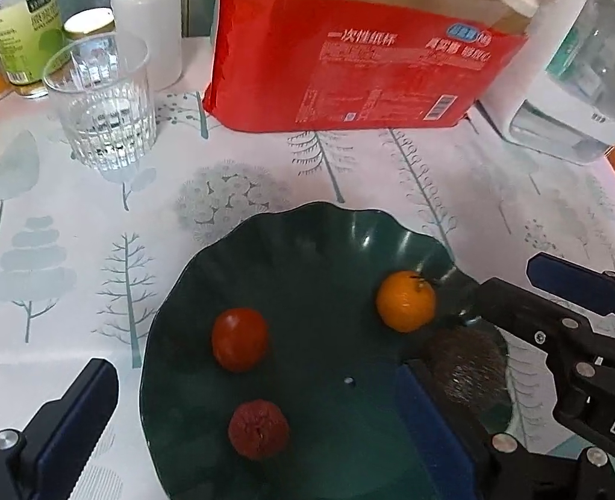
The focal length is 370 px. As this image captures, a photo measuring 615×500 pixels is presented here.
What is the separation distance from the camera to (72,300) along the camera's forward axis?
206 millimetres

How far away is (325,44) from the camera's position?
226 mm

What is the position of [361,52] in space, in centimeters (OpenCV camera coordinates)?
(4.4, -14.3, 24.1)

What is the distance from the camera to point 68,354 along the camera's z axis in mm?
190

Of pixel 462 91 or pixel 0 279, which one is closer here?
pixel 0 279

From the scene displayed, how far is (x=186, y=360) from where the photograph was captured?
19.4 cm

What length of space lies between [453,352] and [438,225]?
14.4 cm

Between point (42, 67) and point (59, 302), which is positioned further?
point (42, 67)

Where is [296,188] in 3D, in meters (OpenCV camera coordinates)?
(-0.008, -0.049, 0.292)

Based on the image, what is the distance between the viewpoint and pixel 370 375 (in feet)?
0.74

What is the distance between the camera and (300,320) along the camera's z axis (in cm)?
23.2

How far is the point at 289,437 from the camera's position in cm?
19.7

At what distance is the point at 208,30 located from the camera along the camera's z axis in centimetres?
39.0

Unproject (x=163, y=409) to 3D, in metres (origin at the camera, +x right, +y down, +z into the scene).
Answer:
(-0.074, 0.085, 0.173)

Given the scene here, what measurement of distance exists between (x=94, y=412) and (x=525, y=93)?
45.0cm

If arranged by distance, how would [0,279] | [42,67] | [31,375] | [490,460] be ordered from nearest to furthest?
[490,460] < [31,375] < [0,279] < [42,67]

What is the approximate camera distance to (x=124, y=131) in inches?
9.61

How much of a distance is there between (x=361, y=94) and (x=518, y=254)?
0.689 feet

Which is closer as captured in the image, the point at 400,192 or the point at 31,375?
the point at 31,375

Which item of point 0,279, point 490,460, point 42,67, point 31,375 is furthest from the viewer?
point 42,67

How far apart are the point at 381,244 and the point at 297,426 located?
135mm

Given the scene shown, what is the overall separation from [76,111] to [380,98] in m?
0.24

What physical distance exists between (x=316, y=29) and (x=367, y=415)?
0.25 m
